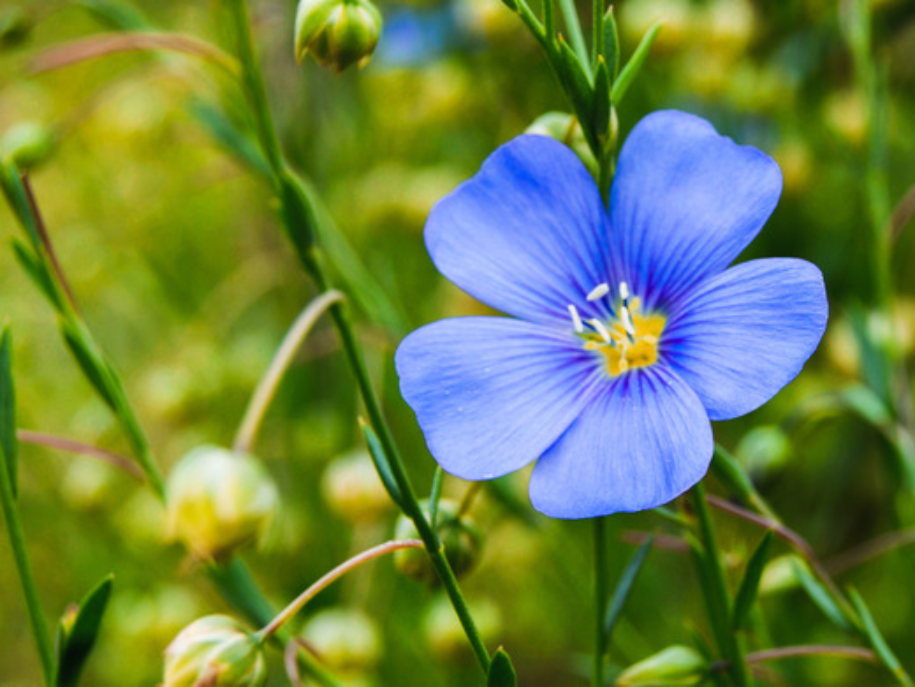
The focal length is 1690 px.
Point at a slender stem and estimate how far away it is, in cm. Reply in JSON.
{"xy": [403, 483], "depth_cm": 10.6}
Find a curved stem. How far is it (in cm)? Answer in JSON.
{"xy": [331, 578], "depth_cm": 10.7}
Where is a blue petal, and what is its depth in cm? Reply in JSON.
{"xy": [493, 390], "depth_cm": 11.7}
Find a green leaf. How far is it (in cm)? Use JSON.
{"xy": [625, 585], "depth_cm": 12.0}
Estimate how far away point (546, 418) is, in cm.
11.7
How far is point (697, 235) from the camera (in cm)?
11.9
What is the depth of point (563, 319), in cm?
12.7
